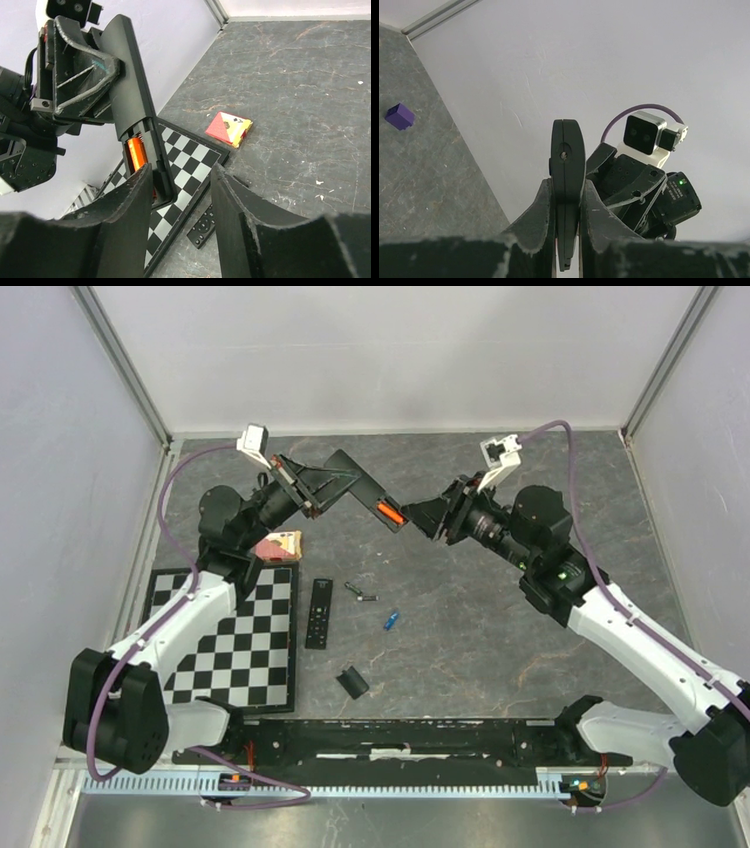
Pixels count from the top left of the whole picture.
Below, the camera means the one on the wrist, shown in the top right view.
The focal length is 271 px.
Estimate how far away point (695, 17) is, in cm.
73.1
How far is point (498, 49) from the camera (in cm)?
78.2
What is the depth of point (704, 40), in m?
0.741
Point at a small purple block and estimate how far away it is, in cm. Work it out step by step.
Pixel: (400, 116)
Edge pixels: (390, 109), (411, 125)
Size in the image = √((411 − 390)² + (125 − 109)²) = 26 px
True size ≈ 5.1 cm
Distance = focal length × true size ÷ size in the image = 271 × 5.1 ÷ 26 = 53.2 cm
